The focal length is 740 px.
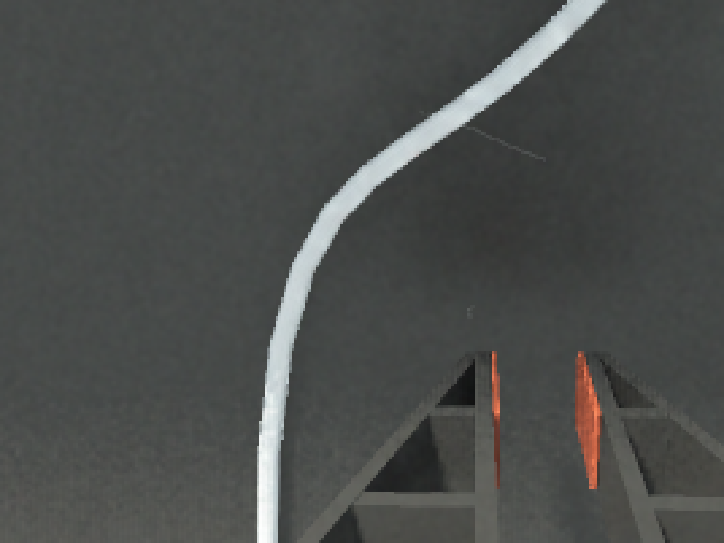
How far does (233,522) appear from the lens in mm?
180

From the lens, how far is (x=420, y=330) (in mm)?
156

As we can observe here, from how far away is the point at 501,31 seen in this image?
132 mm

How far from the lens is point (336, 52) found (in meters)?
0.137

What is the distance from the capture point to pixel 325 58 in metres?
0.138
